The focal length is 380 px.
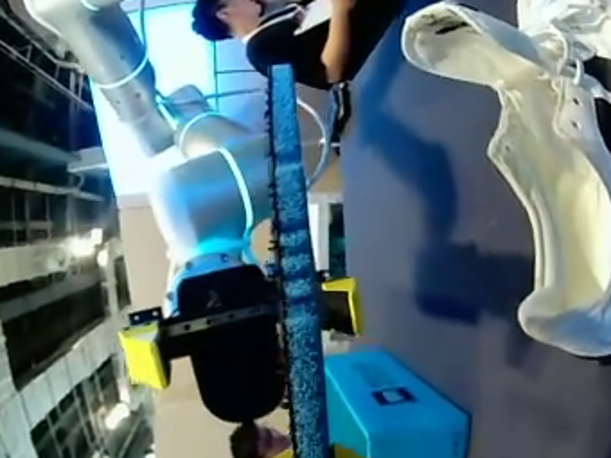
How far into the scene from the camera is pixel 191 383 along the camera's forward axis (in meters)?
2.559

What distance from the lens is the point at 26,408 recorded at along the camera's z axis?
12.526 feet

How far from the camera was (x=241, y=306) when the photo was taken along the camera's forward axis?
0.810ft

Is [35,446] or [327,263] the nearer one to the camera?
[327,263]

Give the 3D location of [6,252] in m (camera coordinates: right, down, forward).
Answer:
(-4.211, 0.090, 4.143)

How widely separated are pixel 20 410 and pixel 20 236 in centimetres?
249.2

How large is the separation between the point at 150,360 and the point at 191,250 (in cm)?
23.8

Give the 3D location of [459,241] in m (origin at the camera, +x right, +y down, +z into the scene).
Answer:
(0.196, 0.011, 0.460)

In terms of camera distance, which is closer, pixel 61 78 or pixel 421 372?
pixel 421 372

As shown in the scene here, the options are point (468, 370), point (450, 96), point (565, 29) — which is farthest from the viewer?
point (450, 96)

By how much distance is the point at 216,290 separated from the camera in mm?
255

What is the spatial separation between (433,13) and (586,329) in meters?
0.173

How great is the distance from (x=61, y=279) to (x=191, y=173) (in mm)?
6357

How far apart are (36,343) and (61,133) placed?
11.139 feet

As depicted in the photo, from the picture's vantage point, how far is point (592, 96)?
0.507ft

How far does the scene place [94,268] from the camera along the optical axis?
20.523 ft

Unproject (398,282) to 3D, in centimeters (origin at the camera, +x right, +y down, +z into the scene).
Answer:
(16.9, 9.6, 67.6)

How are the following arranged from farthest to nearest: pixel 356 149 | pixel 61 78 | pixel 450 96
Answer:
1. pixel 61 78
2. pixel 356 149
3. pixel 450 96

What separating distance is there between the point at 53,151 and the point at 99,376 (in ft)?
13.102

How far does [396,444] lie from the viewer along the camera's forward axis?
1.272 feet

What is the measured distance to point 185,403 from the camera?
8.449 ft

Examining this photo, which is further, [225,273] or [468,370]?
[468,370]

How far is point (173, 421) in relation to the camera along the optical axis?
243.0 centimetres
